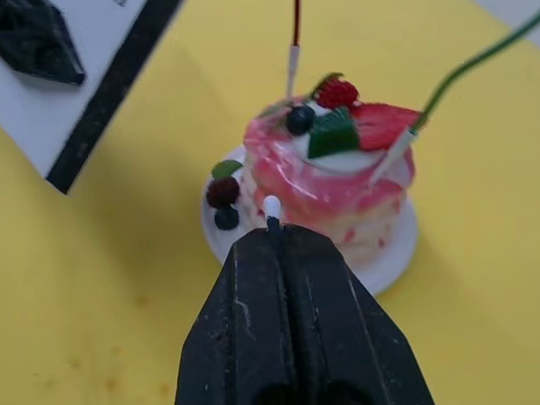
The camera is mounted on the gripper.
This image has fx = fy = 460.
### How much farther than the point at (302, 366) is the point at (382, 164) from the camera? In inches, please. Answer in a sentence.
The depth gap between the point at (302, 366) and the farther point at (382, 164) is 6.2 in.

### What depth would a depth sensor at the camera report for the match at (271, 207)? In inches, please. Answer in a sentence.
The depth of the match at (271, 207) is 4.2 in.

### Could you work out the distance between the point at (41, 78) and the match at (271, 207)? In inches, please. Answer in a sentence.
Measured point to point, the point at (41, 78) and the match at (271, 207) are 4.7 in apart.

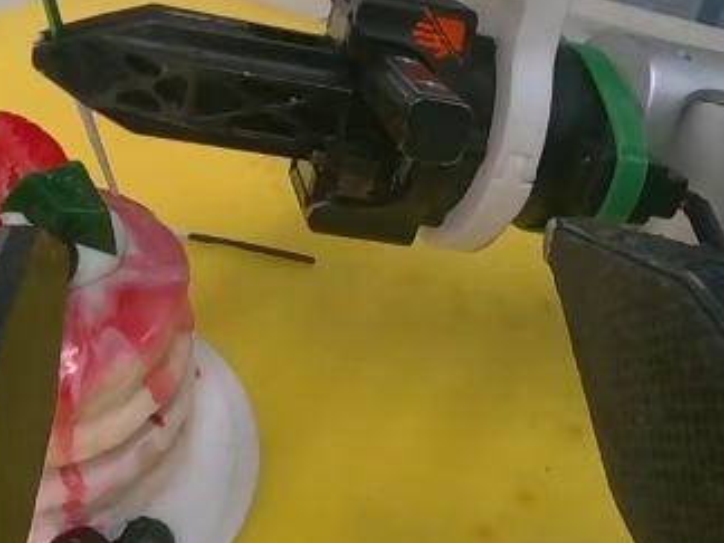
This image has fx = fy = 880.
### What depth would a depth sensor at the camera report for the plate at (217, 445)? In inches, please. Answer in a sentence.
The depth of the plate at (217, 445) is 9.4 in.

### Could you work out the distance between the point at (206, 108) and the plate at (217, 445)? In inches, please. Answer in a sentence.
Measured point to point, the point at (206, 108) and the plate at (217, 445) are 3.6 in apart.

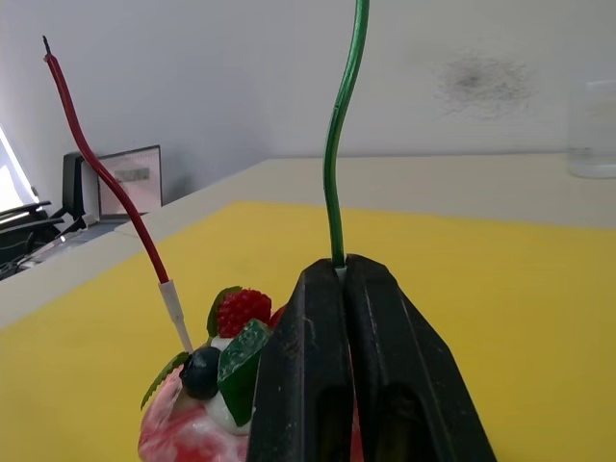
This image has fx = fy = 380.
### What depth would a depth sensor at the camera report for the point at (205, 415)? In inches, please. Answer in a sentence.
The depth of the point at (205, 415) is 4.4 in.

### Could you work out the distance between the green candle at (332, 144) and the point at (469, 56)? In inches, please. Answer in a sentence.
Measured point to point, the green candle at (332, 144) and the point at (469, 56) are 21.8 in apart.

